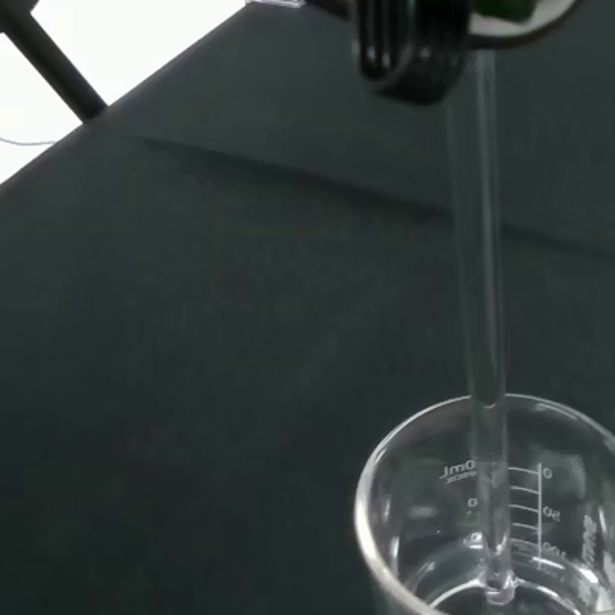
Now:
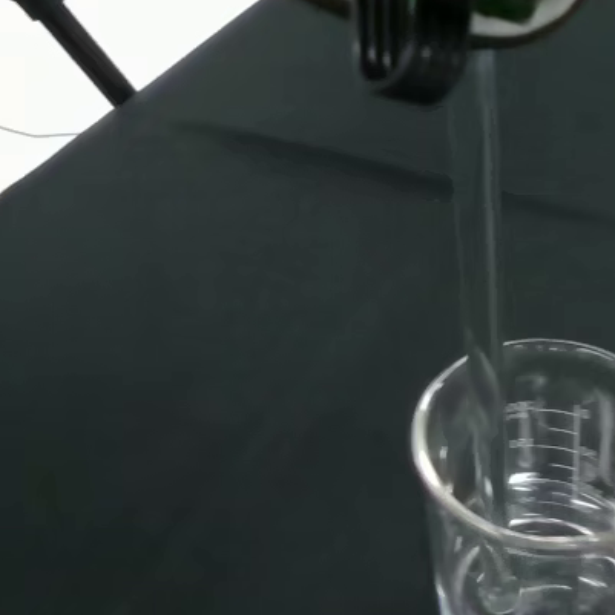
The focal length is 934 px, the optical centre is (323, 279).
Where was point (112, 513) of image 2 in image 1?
[53, 562]
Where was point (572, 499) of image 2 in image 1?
[536, 558]
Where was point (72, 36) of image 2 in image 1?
[39, 49]
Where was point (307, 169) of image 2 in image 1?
[277, 191]
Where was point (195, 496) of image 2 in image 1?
[141, 544]
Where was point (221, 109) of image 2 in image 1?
[192, 127]
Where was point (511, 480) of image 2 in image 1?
[471, 540]
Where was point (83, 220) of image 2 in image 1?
[42, 242]
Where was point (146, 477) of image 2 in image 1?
[91, 523]
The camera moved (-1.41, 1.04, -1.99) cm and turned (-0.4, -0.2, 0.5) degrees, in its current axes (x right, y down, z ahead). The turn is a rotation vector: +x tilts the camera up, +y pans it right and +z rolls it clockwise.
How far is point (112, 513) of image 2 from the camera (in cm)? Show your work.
Match in image 1: (53, 562)
Lens distortion: small
With the camera's turn undone = (53, 562) rotated by (0.4, 0.2, -0.5) degrees = (60, 557)
Shift in x = 60 - 112 = -52 px
Pixels from centre = 60 - 323 = -263 px
Depth = (focal length · move right - pixels from centre · move ahead) / shift = (934 · (-1.41) - (-263) · (-1.99)) / (-52) = (-1316.94 - 523.37) / (-52) = -1840.31 / (-52) = 35.4 cm
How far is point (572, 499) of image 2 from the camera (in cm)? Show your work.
Match in image 1: (536, 558)
Lens distortion: small
With the camera's turn undone = (536, 558) rotated by (0.4, 0.2, -0.5) degrees = (541, 549)
Shift in y = 549 - 499 = 50 px
Pixels from centre = 549 - 279 = 270 px
Depth = (focal length · move down - pixels from centre · move ahead) / shift = (934 · 1.04 - 270 · (-1.99)) / 50 = (971.36 - (-537.3)) / 50 = 1508.66 / 50 = 30.2 cm
